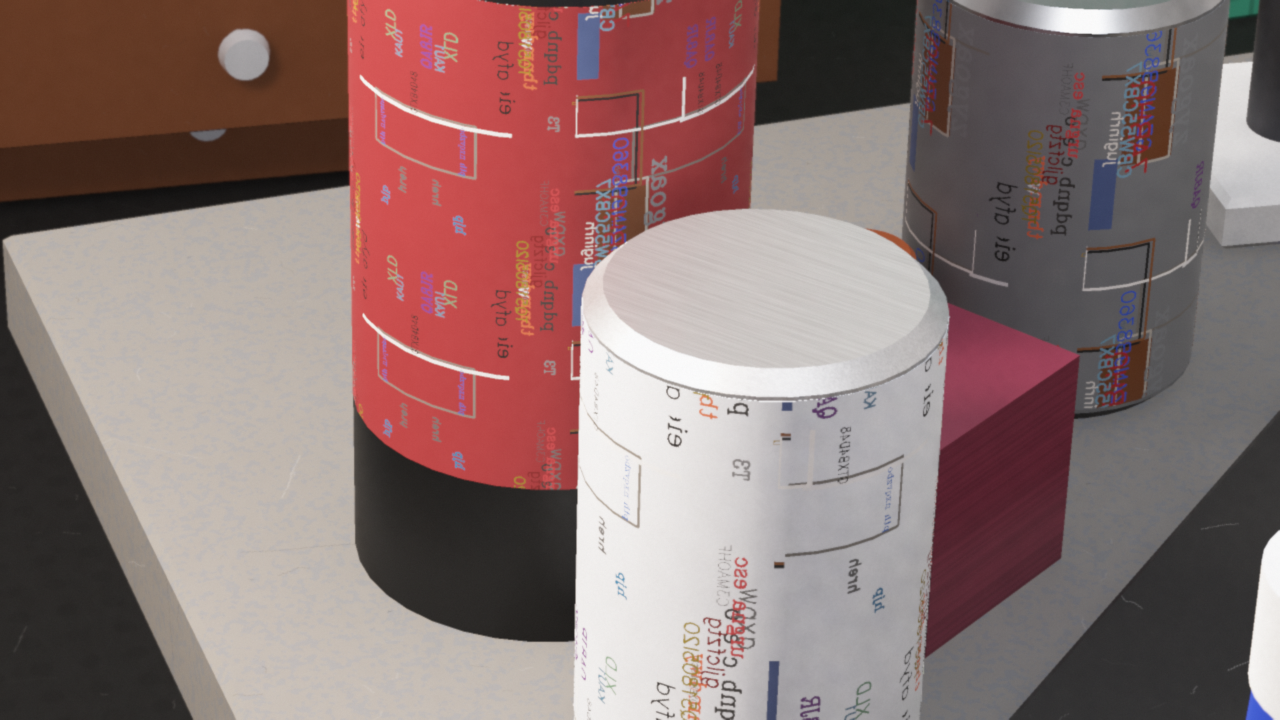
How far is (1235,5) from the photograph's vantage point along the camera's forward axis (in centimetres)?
263.9

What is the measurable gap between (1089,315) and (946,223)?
0.041 metres

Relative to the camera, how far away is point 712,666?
81.1 centimetres

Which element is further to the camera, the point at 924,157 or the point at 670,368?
the point at 924,157

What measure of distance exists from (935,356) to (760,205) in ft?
0.916

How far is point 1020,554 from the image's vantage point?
0.909 metres

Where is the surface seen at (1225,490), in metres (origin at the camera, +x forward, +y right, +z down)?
(0.931, 0.136, 0.030)

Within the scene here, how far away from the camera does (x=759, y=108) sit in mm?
2518

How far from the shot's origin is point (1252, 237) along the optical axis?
1.056 meters

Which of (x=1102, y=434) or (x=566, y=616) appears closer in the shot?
(x=566, y=616)

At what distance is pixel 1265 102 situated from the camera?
1.077m

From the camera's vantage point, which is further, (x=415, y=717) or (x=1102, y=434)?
(x=1102, y=434)

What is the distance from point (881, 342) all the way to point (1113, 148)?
0.555ft

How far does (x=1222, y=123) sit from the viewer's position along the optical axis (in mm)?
1088

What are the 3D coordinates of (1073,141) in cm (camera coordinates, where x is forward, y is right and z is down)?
(93.7, 10.1, -5.1)

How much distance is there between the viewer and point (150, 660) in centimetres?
197.6

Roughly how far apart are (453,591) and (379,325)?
2.49 inches

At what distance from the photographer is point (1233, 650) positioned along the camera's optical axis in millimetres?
874

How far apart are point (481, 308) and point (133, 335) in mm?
180

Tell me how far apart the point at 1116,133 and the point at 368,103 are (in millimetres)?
190

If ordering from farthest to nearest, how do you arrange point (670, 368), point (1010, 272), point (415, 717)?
point (1010, 272) > point (415, 717) > point (670, 368)

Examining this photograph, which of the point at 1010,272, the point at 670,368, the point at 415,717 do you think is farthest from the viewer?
the point at 1010,272

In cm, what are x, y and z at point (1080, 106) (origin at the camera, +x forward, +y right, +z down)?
(93.3, 10.2, -5.9)
